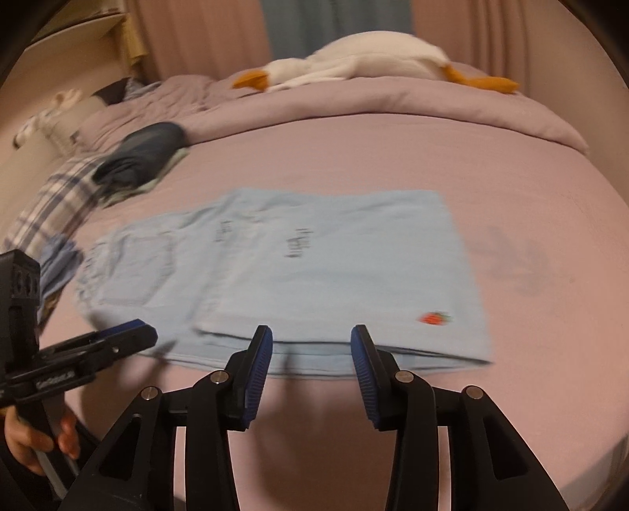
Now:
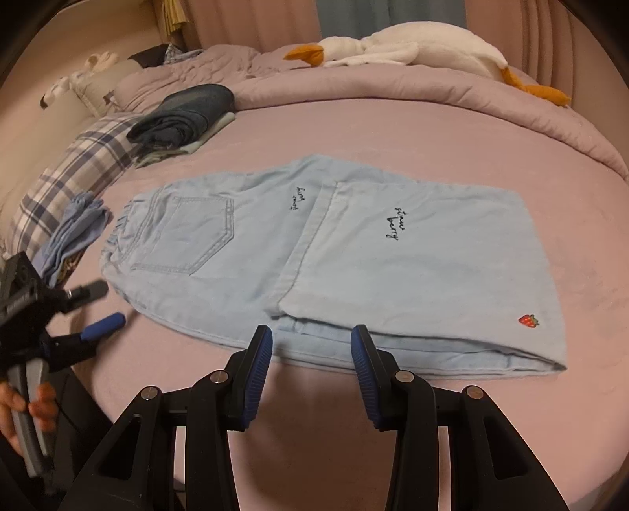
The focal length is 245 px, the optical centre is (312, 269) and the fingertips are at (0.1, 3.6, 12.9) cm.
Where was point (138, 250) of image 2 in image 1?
[104, 286]
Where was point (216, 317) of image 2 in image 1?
[161, 339]
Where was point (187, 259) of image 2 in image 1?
[140, 292]
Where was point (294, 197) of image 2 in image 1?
[218, 230]
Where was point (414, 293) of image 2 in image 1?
[311, 304]
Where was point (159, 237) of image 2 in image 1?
[119, 274]
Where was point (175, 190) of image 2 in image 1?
[131, 231]
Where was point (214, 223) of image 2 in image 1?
[158, 259]
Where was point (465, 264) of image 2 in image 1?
[363, 271]
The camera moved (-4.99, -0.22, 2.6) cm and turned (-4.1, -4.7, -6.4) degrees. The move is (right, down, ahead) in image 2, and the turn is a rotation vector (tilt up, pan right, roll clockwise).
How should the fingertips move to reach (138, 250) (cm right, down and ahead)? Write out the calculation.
Same point in image 1: (104, 286)
Lens distortion: too large to triangulate
Depth ≈ 20.7 cm
Right of the camera ≈ -18.2 cm
Down from the camera ≈ -2.0 cm
Offset = (right, down, depth) - fingertips = (-18.2, -2.0, 20.7) - (0.1, 3.6, 12.9) = (-18.3, -5.6, 7.8) cm
Would the fingertips close on that exact spot? no
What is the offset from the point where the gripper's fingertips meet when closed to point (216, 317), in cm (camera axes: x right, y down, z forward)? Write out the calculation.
Same point in image 1: (161, 339)
Lens distortion: too large to triangulate
Depth ≈ 15.2 cm
Right of the camera ≈ -6.5 cm
Down from the camera ≈ 3.2 cm
Offset = (right, down, depth) - fingertips = (-6.5, 3.2, 15.2) - (0.1, 3.6, 12.9) = (-6.6, -0.4, 2.3) cm
Would the fingertips close on that exact spot? no
